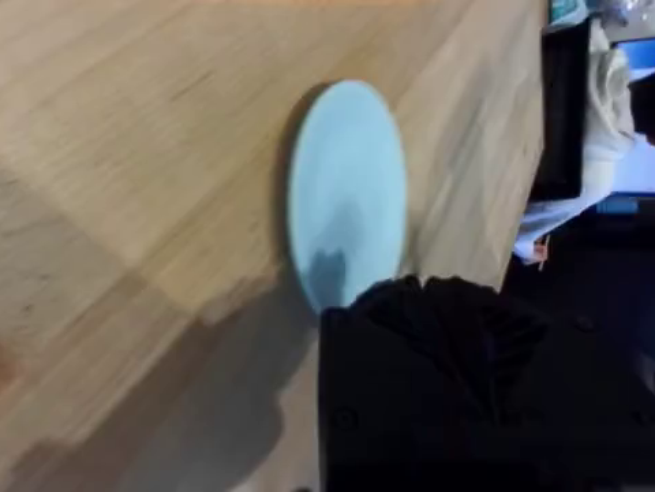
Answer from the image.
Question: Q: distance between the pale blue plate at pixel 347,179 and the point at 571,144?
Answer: 43.5 inches.

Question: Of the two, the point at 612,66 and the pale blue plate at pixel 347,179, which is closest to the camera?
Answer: The pale blue plate at pixel 347,179.

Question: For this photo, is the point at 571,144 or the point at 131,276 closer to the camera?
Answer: The point at 131,276.

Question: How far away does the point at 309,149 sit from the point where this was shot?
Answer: 7.7 inches.

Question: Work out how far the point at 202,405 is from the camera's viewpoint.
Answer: 6.3 inches.

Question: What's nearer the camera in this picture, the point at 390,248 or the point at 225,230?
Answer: The point at 225,230.

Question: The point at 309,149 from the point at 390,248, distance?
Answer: 3.8 inches.

